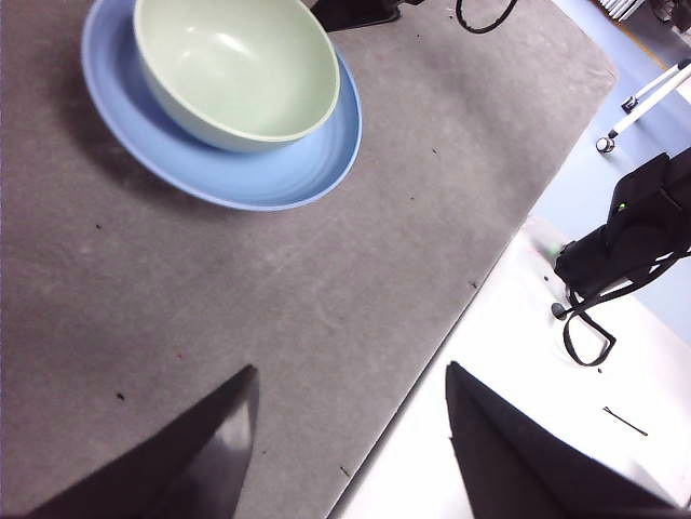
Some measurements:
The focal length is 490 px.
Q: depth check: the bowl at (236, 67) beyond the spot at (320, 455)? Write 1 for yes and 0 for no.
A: 1
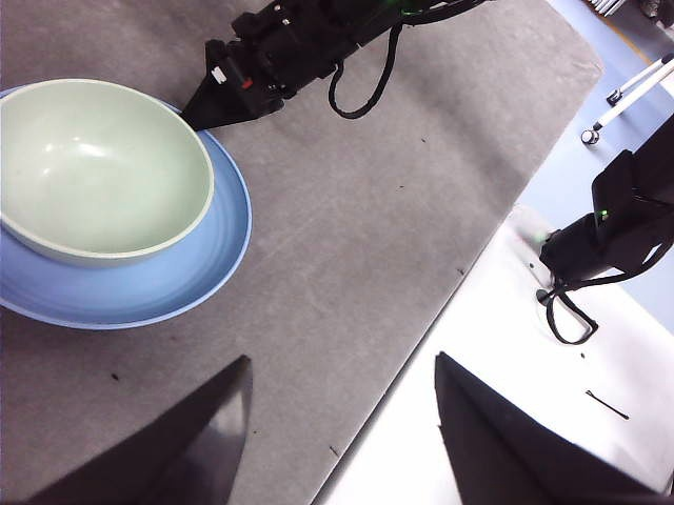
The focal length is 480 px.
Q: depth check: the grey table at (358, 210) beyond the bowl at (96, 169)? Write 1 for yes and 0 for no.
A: 1
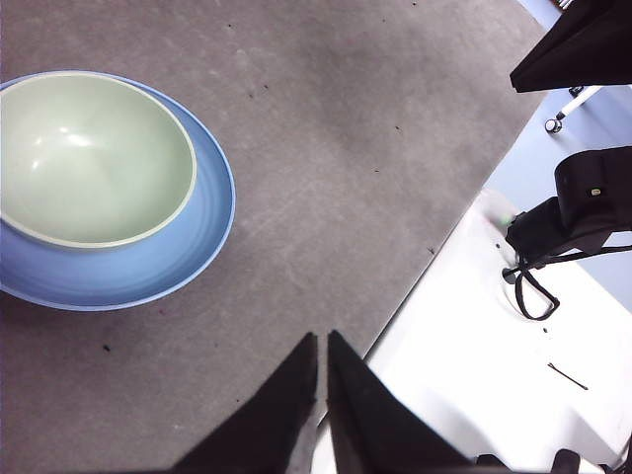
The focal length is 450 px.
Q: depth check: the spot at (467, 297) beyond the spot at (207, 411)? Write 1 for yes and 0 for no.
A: 1
